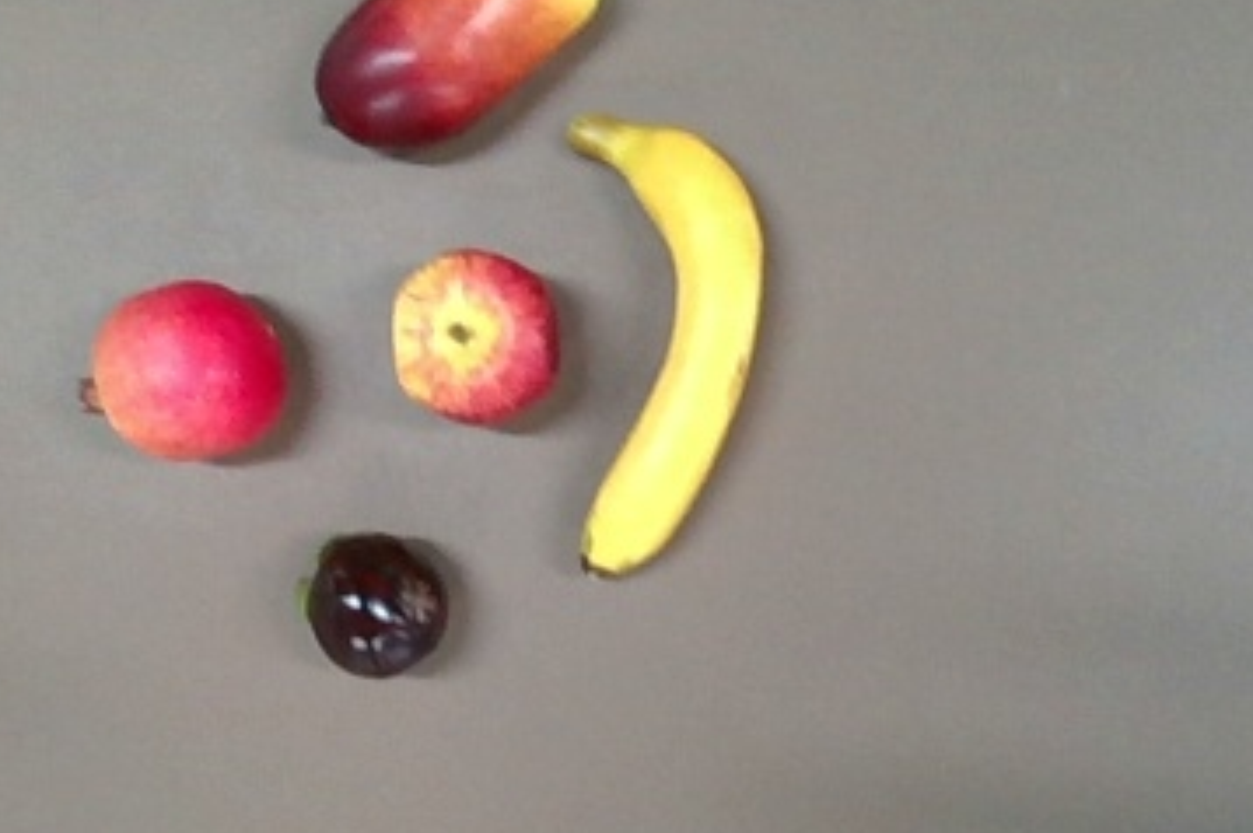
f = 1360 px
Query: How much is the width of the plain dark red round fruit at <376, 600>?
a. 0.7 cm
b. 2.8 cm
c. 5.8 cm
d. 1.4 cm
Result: c.
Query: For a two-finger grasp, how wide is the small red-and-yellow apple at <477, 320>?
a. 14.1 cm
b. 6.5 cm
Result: b.
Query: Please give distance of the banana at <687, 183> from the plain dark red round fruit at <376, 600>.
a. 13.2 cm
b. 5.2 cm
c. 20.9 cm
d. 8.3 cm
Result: c.
